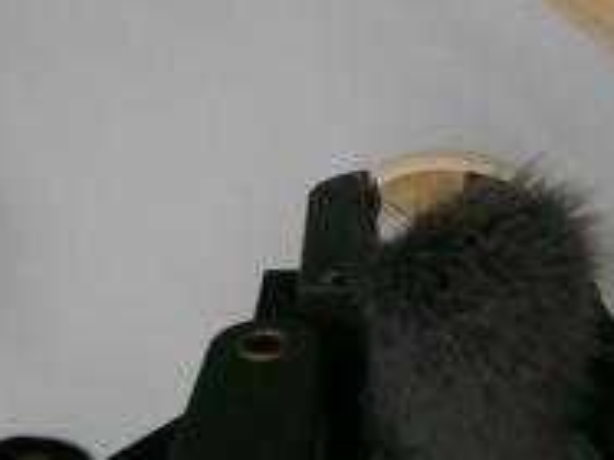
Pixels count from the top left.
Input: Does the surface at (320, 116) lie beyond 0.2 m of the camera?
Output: yes
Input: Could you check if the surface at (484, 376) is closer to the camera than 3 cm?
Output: no
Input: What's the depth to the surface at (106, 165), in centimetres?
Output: Roughly 38.8 cm.
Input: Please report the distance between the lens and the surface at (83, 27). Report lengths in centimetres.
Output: Roughly 42.3 cm from the viewpoint.
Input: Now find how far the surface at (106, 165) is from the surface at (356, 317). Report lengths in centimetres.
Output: About 32.9 cm.
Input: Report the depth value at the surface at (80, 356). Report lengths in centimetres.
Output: It's roughly 35.4 cm from the lens.
